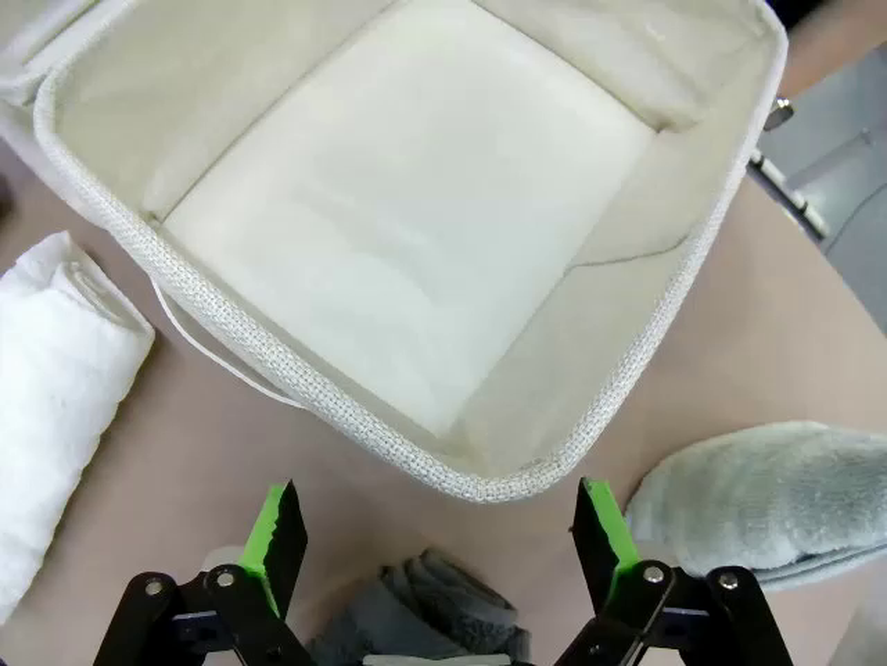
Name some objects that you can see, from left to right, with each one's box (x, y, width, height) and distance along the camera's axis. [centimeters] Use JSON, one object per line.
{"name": "rolled white towel", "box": [0, 232, 154, 392], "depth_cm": 16.8}
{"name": "white fabric storage basket", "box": [35, 0, 751, 502], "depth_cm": 26.9}
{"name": "rolled gray towel", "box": [308, 551, 221, 115], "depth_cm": 18.0}
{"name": "rolled gray towel", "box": [628, 422, 259, 168], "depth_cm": 13.0}

